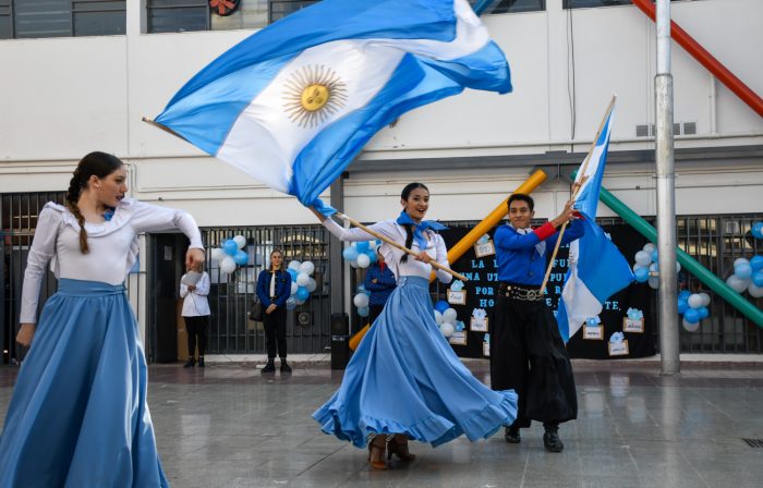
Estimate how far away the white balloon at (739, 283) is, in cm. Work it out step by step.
Opposite edges: (726, 280), (747, 287)
Real size: about 35.8 cm
Size in the image = sqrt((747 - 726)^2 + (287 - 280)^2) = 22 px
Focal length: about 960 px
Distance = focal length * real size / size in the image = 960 * 35.8 / 22 = 1562.2 cm
